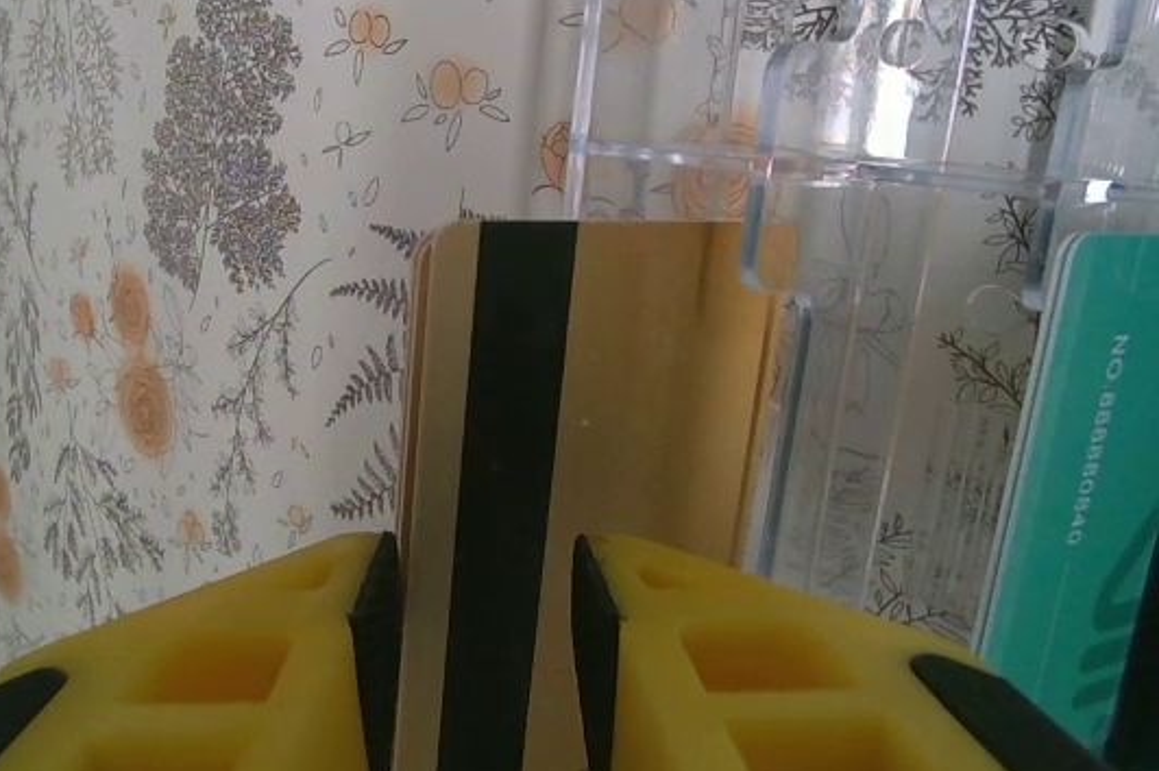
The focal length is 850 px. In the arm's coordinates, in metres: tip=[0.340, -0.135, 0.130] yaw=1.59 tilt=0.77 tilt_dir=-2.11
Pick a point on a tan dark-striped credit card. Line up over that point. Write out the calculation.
Tan dark-striped credit card: at (637, 395)
Going straight down, the gripper lands at: (497, 566)
Offset right in the image ≈ 0.008 m
Offset up in the image ≈ 0.018 m
Image right, in the arm's axes = (cos(yaw), sin(yaw)) = (cos(1.59), sin(1.59)) = (-0.019, 1.000)
Image up, in the arm's axes = (-sin(yaw), cos(yaw)) = (-1.000, -0.019)
Move = offset right * image right + offset up * image up = 0.008 * (-0.019, 1.000) + 0.018 * (-1.000, -0.019) = (-0.018, 0.008) m
Target = tip + move = (0.340, -0.135) + (-0.018, 0.008) = (0.322, -0.127) m
Distance to move = sqrt((-0.018)^2 + 0.008^2) = 0.01970 m
Lined up before the move (within 0.02 m)? 0.01970 < 0.02, so yes
